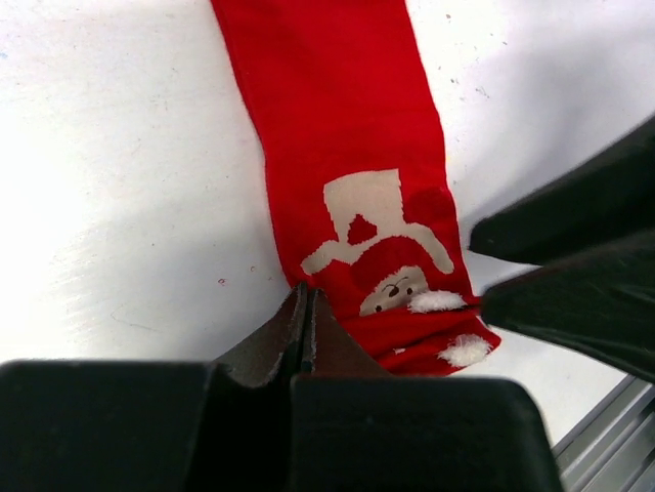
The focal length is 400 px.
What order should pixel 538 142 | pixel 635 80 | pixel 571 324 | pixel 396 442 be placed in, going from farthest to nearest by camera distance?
pixel 635 80 → pixel 538 142 → pixel 571 324 → pixel 396 442

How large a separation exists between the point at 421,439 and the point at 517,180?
212 millimetres

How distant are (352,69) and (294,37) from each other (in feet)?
0.08

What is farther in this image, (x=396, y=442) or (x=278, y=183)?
(x=278, y=183)

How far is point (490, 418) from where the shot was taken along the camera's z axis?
31 mm

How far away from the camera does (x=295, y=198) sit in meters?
0.15

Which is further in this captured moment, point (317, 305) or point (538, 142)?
point (538, 142)

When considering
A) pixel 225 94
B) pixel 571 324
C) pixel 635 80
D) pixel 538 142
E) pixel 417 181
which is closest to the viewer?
pixel 571 324

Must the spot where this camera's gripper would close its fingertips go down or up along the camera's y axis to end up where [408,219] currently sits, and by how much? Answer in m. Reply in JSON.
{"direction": "up", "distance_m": 0.030}

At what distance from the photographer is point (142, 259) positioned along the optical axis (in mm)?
130

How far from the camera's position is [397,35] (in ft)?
0.56

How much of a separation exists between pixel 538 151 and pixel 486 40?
0.07 metres

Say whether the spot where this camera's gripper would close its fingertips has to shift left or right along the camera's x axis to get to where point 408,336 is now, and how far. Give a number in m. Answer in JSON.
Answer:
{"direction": "right", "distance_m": 0.039}

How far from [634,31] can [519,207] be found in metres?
0.23

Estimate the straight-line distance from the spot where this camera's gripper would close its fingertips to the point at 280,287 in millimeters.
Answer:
12

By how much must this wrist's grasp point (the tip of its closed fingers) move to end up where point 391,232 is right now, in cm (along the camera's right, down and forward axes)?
(3.2, -2.4, 1.3)

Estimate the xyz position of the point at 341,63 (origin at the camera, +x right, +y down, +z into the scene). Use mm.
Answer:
(6, -72, 155)

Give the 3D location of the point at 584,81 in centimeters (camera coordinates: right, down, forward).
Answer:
(15.8, -10.2, 24.2)

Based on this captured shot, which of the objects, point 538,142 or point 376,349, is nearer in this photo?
point 376,349

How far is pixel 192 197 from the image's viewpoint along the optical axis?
5.42 inches

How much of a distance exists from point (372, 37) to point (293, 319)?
0.12 meters

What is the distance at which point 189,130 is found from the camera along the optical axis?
137 mm

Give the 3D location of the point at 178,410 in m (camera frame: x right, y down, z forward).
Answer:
(-0.012, 0.013, 0.032)

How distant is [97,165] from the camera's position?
0.12m

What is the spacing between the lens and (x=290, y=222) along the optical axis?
148 millimetres

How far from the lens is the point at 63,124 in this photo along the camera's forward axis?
0.396 feet

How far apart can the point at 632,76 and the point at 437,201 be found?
20.9 centimetres
